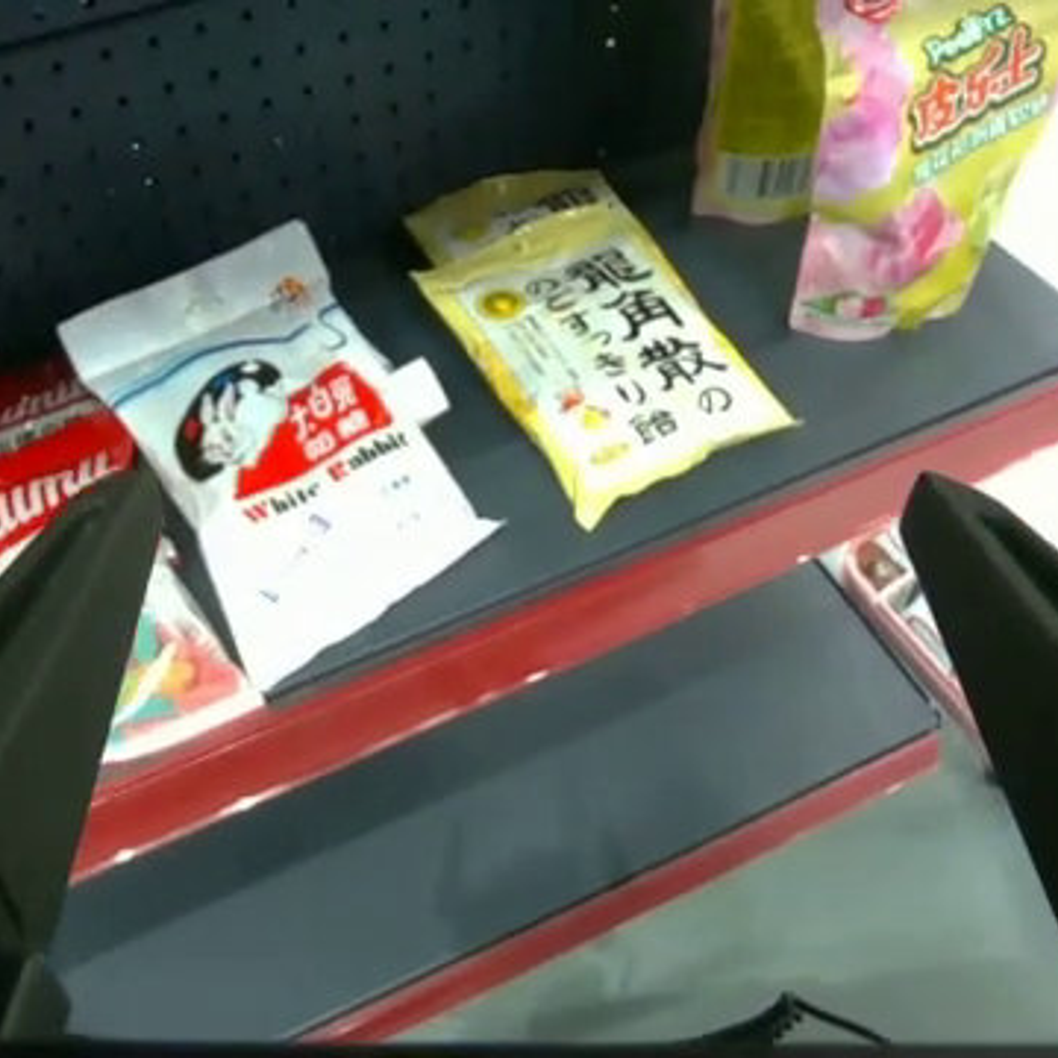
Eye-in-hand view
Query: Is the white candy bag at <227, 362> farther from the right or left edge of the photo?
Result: right
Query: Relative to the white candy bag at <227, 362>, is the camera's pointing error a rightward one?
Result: yes
